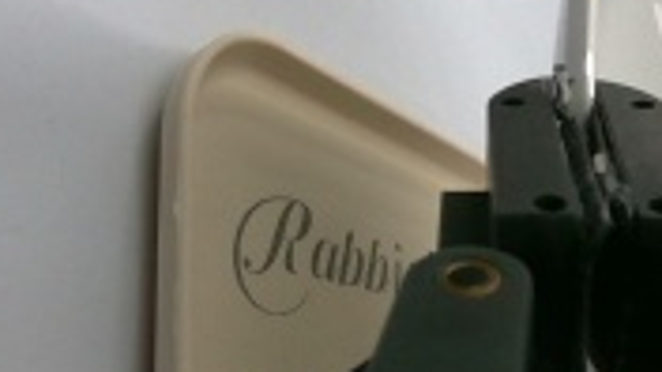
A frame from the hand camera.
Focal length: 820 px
> How much distance lies between point 186,325 and point 126,302, point to point? Report lengths in centimeters. Reply in plain English.
The segment joining point 186,325 and point 126,302 has a length of 1.4cm.
> Give the depth of point 126,302 relative to the camera. Report lengths in centimeters. Reply in plain English.
From where the picture was taken, point 126,302 is about 17.8cm away.
> Point 314,125 or point 201,279, which one's closer? Reply in plain English.
Between point 314,125 and point 201,279, the nearer to the camera turns out to be point 201,279.
